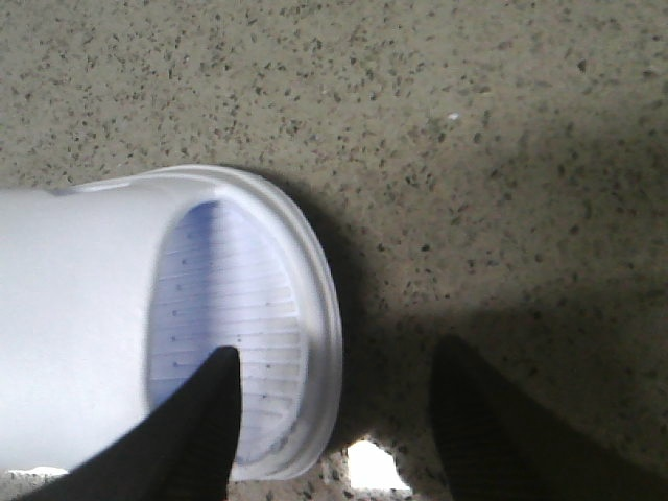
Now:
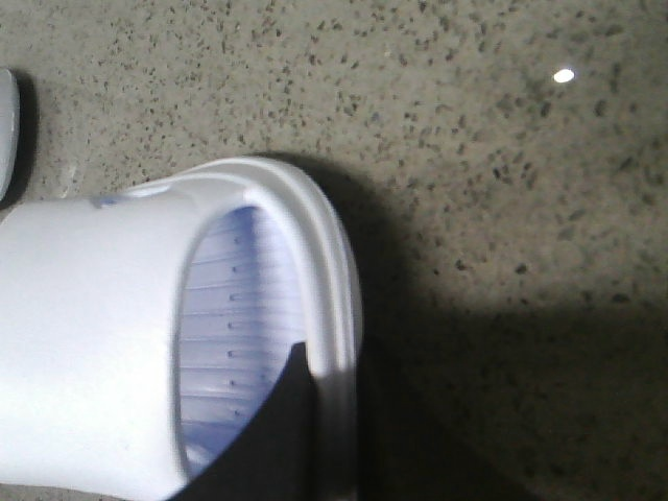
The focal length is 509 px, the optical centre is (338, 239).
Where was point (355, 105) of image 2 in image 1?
[296, 128]
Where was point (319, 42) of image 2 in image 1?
[266, 78]
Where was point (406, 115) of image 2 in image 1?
[339, 137]
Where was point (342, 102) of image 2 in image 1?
[285, 125]
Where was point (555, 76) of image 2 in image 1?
[448, 116]
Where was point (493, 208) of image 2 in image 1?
[405, 205]
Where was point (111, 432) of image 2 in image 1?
[74, 385]
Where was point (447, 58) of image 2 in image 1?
[371, 99]
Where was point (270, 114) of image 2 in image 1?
[216, 131]
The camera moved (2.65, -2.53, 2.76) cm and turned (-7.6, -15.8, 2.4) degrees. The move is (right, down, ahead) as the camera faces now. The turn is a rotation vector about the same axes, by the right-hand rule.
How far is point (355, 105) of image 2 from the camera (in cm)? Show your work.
In image 1: (296, 128)
Lens distortion: small
With the camera's turn undone = (296, 128) rotated by (7.6, 15.8, -2.4) degrees = (433, 51)
Disparity in x = 433 − 355 = 78 px
Pixels from centre = 433 − 338 = 95 px
Depth = (focal length × move right − pixels from centre × move ahead) ÷ disparity = (509 × 2.65 − 95 × 2.76) ÷ 78 = (1348.85 − 262.2) ÷ 78 = 1086.65 ÷ 78 = 13.9 cm
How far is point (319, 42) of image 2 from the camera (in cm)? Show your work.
In image 1: (266, 78)
Lens distortion: small
With the camera's turn undone = (266, 78) rotated by (7.6, 15.8, -2.4) degrees = (399, 1)
Disparity in x = 399 − 319 = 80 px
Pixels from centre = 399 − 338 = 61 px
Depth = (focal length × move right − pixels from centre × move ahead) ÷ disparity = (509 × 2.65 − 61 × 2.76) ÷ 80 = (1348.85 − 168.36) ÷ 80 = 1180.49 ÷ 80 = 14.8 cm
